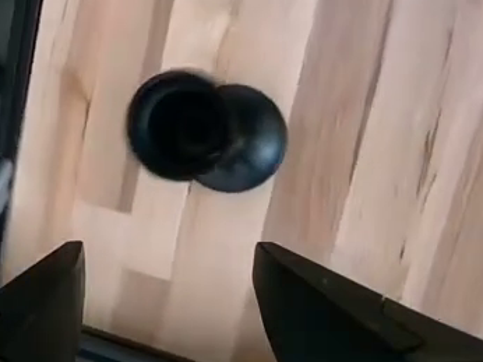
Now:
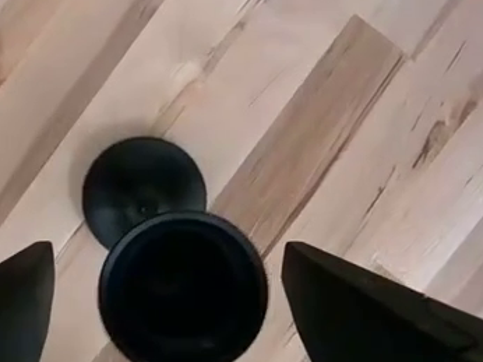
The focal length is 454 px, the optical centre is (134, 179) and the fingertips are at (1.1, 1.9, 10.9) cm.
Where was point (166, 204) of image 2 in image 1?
[243, 138]
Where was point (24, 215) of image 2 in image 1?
[145, 191]
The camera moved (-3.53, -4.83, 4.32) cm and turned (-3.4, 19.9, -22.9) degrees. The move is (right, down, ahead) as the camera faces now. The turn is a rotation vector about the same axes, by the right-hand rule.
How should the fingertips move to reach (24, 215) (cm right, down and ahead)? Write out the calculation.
In image 1: (145, 191)
Lens distortion: small
Without the rotation = (145, 191) rotated by (3.4, -19.9, 22.9) degrees = (-14, 135)
Disparity in y = 135 - 215 = -80 px
Pixels from centre = 135 - 179 = -44 px
Depth = (focal length × move down - pixels from centre × move ahead) / disparity = (454 × (-4.83) - (-44) × 4.32) / (-80) = (-2192.82 - (-190.08)) / (-80) = -2002.74 / (-80) = 25.0 cm
Right of the camera = (x - centre x) × depth / focal length = (24 - 134) × 25.0 / 454 = -6.1 cm
Down from the camera = (y - centre y) × depth / focal length = (215 - 179) × 25.0 / 454 = 2.0 cm
Offset = (right, down, depth) - fingertips = (-6.1, 2.0, 25.0) - (1.1, 1.9, 10.9) = (-7.2, 0.1, 14.1) cm
Would the fingertips close on that exact spot? no
